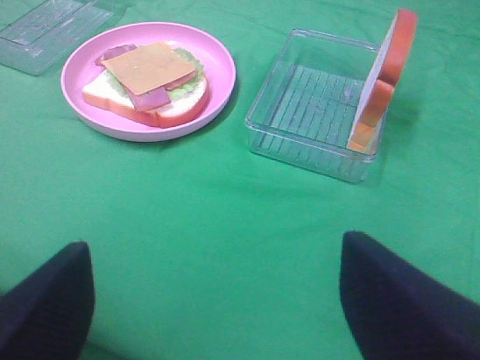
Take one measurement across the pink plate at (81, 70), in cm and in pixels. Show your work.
Actual span: about 20.1 cm
Opposite edges: (61, 81), (234, 81)
Span in the image = 234 - 61 = 173 px
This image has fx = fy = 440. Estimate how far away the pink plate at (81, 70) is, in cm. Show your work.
Distance = focal length * actual span / span in the image = 440 * 20.1 / 173 = 51.1 cm
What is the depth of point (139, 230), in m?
0.41
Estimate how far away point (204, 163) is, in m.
0.47
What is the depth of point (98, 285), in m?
0.38
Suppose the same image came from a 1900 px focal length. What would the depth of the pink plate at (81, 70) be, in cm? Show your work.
Distance = focal length * actual span / span in the image = 1900 * 20.1 / 173 = 220.8 cm
